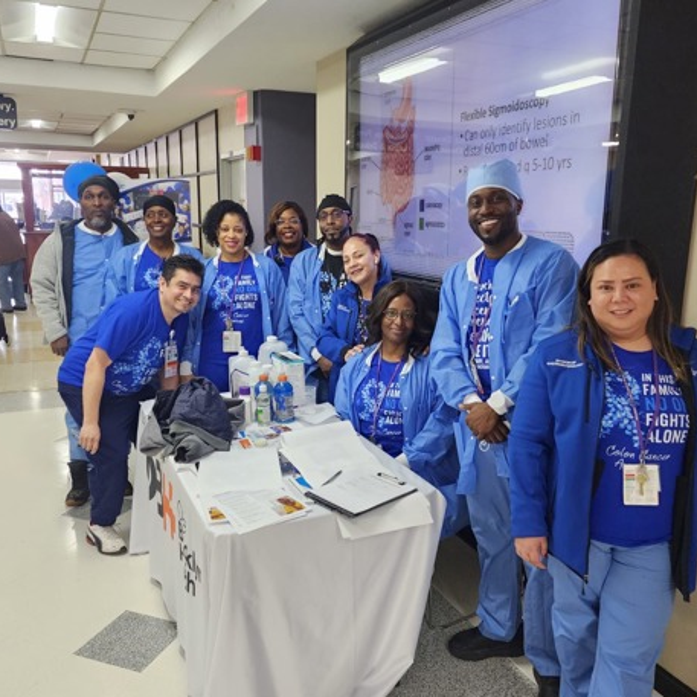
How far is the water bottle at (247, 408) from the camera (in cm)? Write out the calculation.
Edges: (244, 386), (250, 424)
Actual span ≈ 14.0 cm
Apparent span = √((250 − 244)² + (424 − 386)²) = 38 px
Focal length ≈ 630 px
Depth = focal length × actual span / apparent span = 630 × 14.0 / 38 = 232.1 cm
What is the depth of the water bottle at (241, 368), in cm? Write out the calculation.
Edges: (242, 347), (242, 395)
Actual span ≈ 18.5 cm
Apparent span = 395 − 347 = 48 px
Depth = focal length × actual span / apparent span = 630 × 18.5 / 48 = 242.8 cm
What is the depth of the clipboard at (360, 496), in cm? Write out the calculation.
Edges: (304, 494), (416, 489)
Actual span ≈ 30.7 cm
Apparent span = √((416 − 304)² + (494 − 489)²) = 112 px
Depth = focal length × actual span / apparent span = 630 × 30.7 / 112 = 172.7 cm
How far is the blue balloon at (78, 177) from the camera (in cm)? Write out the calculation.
Edges: (66, 195), (99, 164)
Actual span ≈ 26.9 cm
Apparent span = √((99 − 66)² + (195 − 164)²) = 45 px
Depth = focal length × actual span / apparent span = 630 × 26.9 / 45 = 376.6 cm
